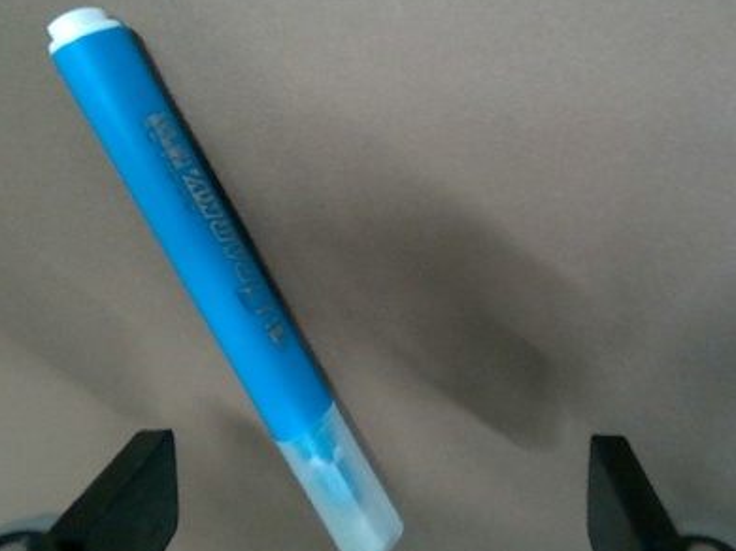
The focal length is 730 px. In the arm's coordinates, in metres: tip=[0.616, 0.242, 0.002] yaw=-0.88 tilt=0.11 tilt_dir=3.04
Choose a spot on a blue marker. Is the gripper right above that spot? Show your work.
Blue marker: pixel (100, 59)
Where the gripper would land: (390, 454)
Gap right in the picture ≈ -0.051 m
Gap up in the picture ≈ 0.089 m
Picture right, in the arm's axes = (cos(yaw), sin(yaw)) = (cos(-0.88), sin(-0.88)) = (0.637, -0.771)
Picture up, in the arm's axes = (-sin(yaw), cos(yaw)) = (0.771, 0.637)
Move = gap right · picture right + gap up · picture up = -0.051 · (0.637, -0.771) + 0.089 · (0.771, 0.637) = (0.036, 0.096) m
Goal = tip + move = (0.616, 0.242) + (0.036, 0.096) = (0.652, 0.338) m
Distance to move = √(0.036² + 0.096²) = 0.103 m
Lined up (within 0.02 m)? 0.103 ≥ 0.02, so no
